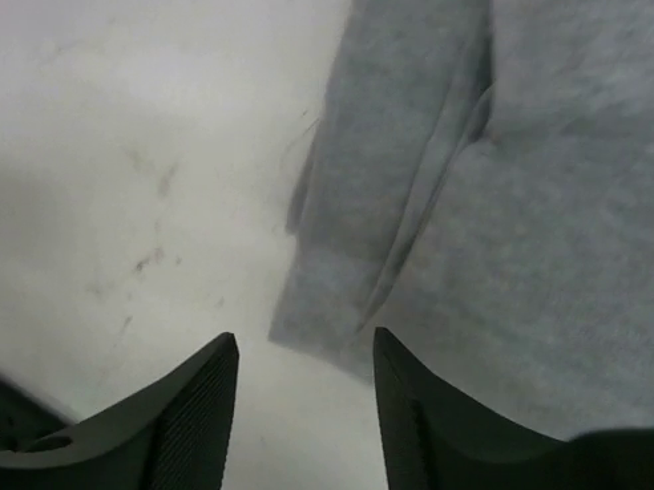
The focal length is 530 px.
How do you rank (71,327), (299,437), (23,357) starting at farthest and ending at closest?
1. (23,357)
2. (71,327)
3. (299,437)

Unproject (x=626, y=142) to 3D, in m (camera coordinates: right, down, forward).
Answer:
(0.088, -0.030, 0.155)

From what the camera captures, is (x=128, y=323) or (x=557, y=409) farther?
(x=128, y=323)

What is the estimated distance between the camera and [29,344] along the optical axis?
32.6 cm

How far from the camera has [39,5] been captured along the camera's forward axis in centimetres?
27.7

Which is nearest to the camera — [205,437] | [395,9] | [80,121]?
[205,437]

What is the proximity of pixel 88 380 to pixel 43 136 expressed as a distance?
0.144 metres

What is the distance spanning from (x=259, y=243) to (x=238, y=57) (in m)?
0.083

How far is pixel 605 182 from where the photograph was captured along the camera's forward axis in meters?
0.162

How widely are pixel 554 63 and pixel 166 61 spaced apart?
17.3 cm

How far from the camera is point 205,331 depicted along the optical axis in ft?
0.867

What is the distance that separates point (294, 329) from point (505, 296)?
3.80 inches

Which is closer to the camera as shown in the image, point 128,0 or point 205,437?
point 205,437

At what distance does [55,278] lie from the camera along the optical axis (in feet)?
1.003

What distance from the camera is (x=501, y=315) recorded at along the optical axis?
18.9 cm

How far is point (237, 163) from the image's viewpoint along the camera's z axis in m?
0.242

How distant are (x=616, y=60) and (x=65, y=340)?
309mm

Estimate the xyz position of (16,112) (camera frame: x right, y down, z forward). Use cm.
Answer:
(-17.7, -7.6, 29.7)

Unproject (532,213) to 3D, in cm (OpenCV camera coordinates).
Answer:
(6.8, -1.0, 17.4)

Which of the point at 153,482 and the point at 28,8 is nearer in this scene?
the point at 153,482

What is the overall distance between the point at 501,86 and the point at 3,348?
0.341 meters

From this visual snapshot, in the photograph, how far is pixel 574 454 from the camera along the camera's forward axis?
0.038 metres

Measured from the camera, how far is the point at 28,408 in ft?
1.077
